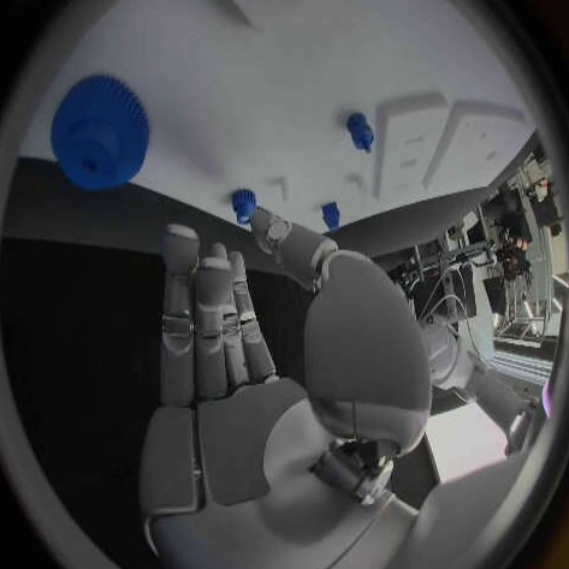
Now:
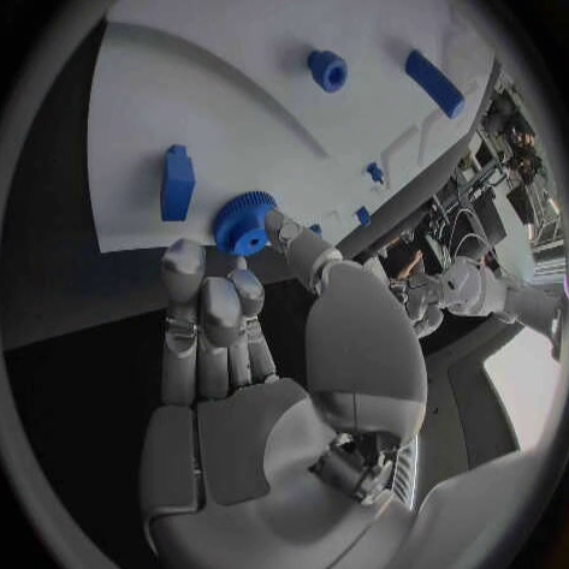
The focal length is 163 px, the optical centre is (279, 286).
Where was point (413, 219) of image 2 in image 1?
[387, 262]
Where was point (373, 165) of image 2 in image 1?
[358, 117]
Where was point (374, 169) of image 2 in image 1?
[359, 125]
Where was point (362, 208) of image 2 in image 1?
[332, 205]
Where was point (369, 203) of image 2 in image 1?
[344, 203]
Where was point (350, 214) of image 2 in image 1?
[313, 206]
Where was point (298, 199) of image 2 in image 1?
[201, 118]
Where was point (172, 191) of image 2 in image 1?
moved
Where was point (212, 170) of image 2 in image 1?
out of view
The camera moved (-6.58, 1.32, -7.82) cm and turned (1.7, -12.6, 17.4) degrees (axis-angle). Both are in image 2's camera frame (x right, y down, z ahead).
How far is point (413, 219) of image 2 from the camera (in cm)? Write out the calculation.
In image 1: (387, 262)
Lens distortion: too large to triangulate
Estimated depth ≈ 103.5 cm
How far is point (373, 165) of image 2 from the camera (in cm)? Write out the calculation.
In image 1: (358, 117)
Lens distortion: too large to triangulate
Estimated depth ≈ 14.5 cm
